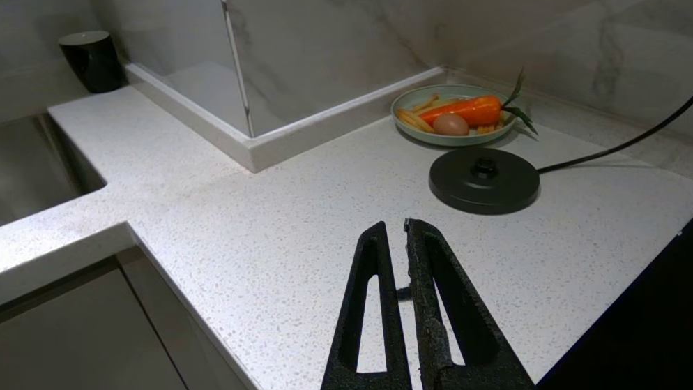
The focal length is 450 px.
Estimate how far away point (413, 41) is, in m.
0.715
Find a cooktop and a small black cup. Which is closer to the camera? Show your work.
Cooktop: pixel (677, 389), depth ~ 34.0 cm
Small black cup: pixel (88, 49), depth ~ 78.9 cm
Depths: 34.0 < 78.9
Answer: cooktop
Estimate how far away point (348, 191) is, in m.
0.569
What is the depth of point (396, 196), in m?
0.557
